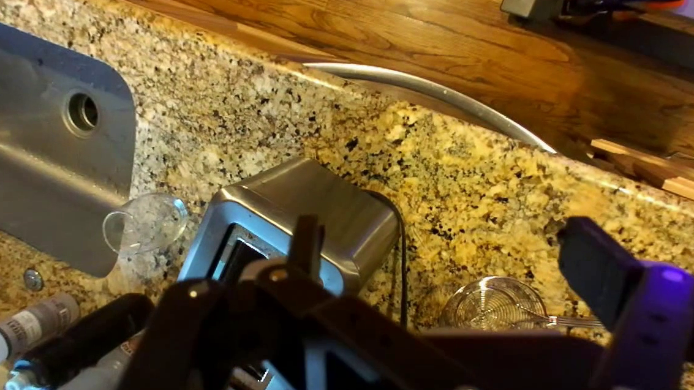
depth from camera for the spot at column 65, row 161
That's 115.3 cm.
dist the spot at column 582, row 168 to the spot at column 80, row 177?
That's roughly 112.3 cm.
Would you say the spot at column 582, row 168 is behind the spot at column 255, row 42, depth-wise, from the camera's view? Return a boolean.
false
